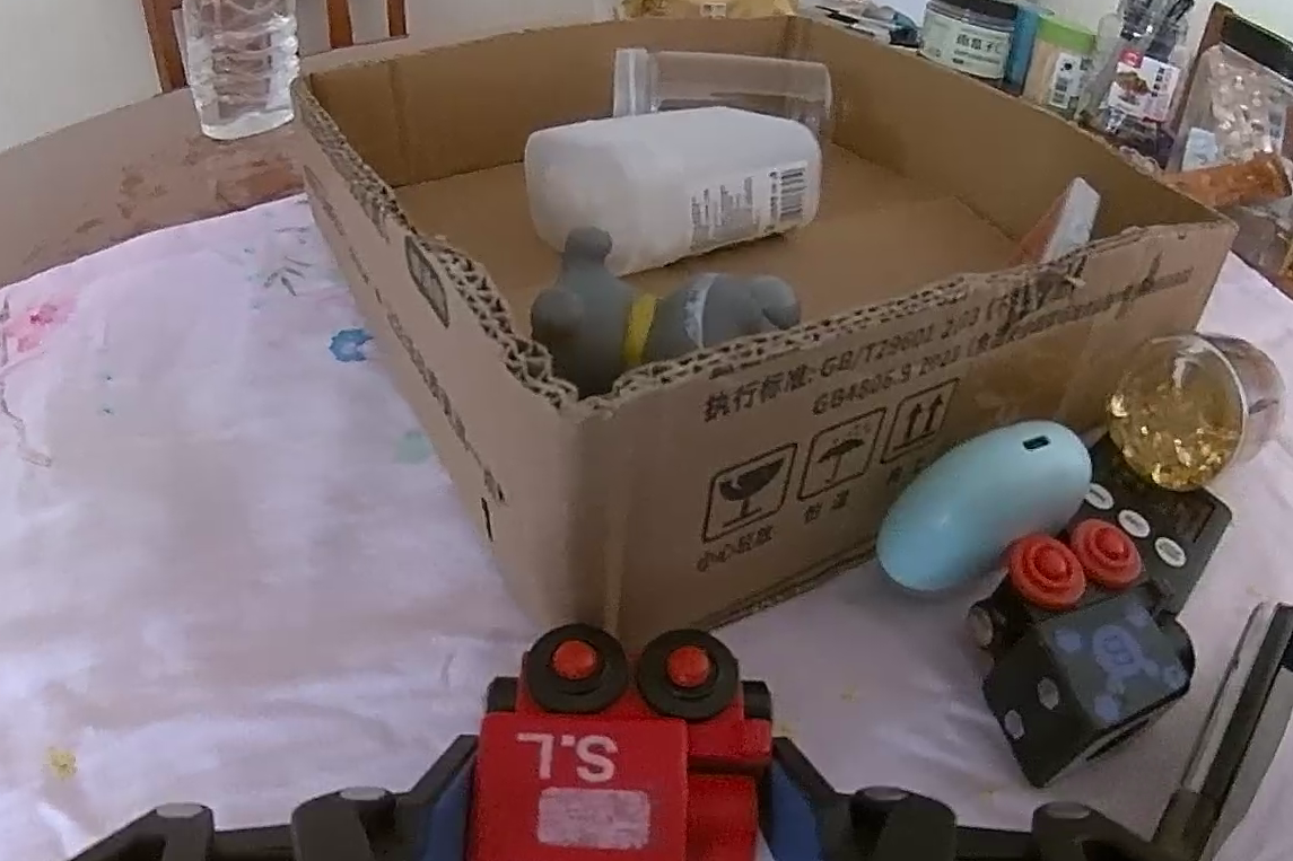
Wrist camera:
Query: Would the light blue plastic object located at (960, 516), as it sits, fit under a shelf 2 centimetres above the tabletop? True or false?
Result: false
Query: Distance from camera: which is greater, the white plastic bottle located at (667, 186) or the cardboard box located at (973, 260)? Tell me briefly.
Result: Looks like the cardboard box.
